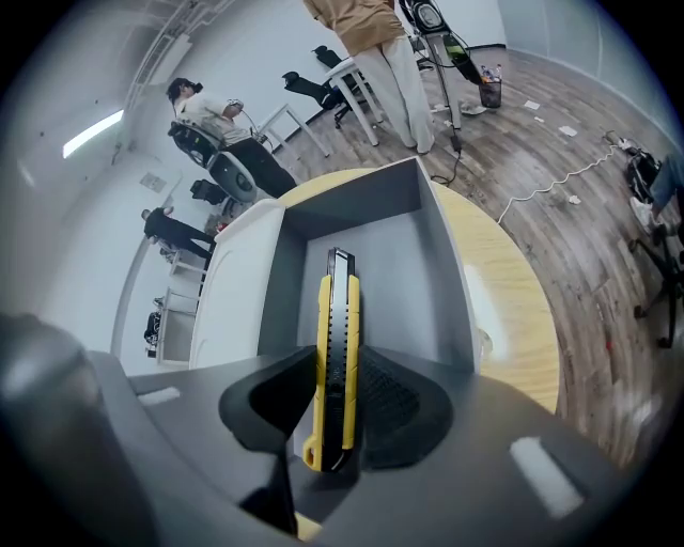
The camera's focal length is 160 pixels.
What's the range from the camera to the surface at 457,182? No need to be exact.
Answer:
The depth is 73 cm.
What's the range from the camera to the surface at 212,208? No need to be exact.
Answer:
The depth is 294 cm.
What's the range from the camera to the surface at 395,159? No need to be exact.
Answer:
The depth is 102 cm.
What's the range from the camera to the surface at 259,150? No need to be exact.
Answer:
The depth is 95 cm.
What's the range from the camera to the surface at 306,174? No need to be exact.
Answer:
The depth is 166 cm.
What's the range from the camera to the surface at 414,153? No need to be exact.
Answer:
The depth is 96 cm.
